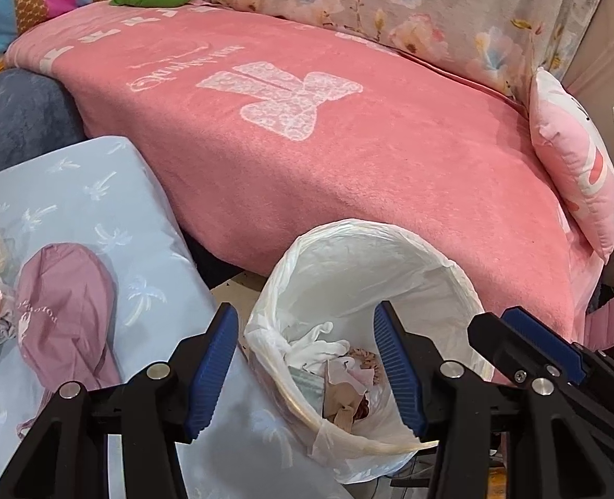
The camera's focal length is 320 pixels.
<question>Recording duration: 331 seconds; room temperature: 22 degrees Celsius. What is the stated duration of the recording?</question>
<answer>The stated duration of the recording is 331 seconds.</answer>
<question>Compare the depth of pixel (x=350, y=87) and pixel (x=208, y=167); which is closer to the camera?</question>
<answer>pixel (x=208, y=167)</answer>
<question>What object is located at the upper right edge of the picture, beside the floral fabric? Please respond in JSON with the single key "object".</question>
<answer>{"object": "pillow"}</answer>
<question>If you measured from the camera, would pixel (x=263, y=347) or pixel (x=377, y=251) be closer?</question>
<answer>pixel (x=263, y=347)</answer>
<question>How far does pixel (x=59, y=116) lie from the point of view of this shot?</question>
<answer>20.9 in</answer>
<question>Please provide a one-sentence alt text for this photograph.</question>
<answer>Black and blue gripper fingers are positioned near a white-lined bin standing between a light blue patterned surface and a bed with a pink cover.</answer>
<question>Which of the round trash bin at (x=368, y=282) and the thin white plastic bag at (x=431, y=261) is at the greater distance from the camera?</question>
<answer>the round trash bin</answer>
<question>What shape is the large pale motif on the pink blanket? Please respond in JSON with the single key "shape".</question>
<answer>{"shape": "bow"}</answer>
